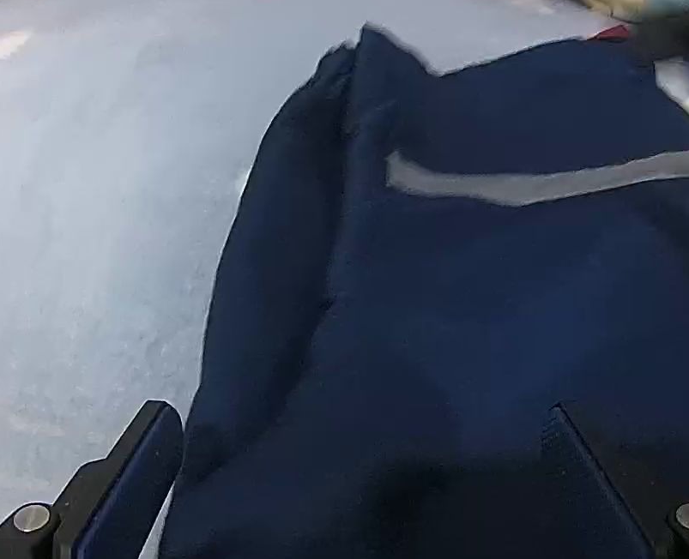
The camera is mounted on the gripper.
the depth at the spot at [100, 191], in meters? Around 0.262 meters.
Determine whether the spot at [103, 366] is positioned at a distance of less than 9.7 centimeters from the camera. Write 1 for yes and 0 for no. 0
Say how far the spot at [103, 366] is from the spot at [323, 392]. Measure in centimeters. roughly 9.6 centimeters
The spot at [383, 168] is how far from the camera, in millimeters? Somewhere near 209 millimeters.
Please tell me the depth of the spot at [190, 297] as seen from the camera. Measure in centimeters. About 21.7 centimeters.
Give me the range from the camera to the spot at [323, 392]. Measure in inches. Looks like 6.0 inches.
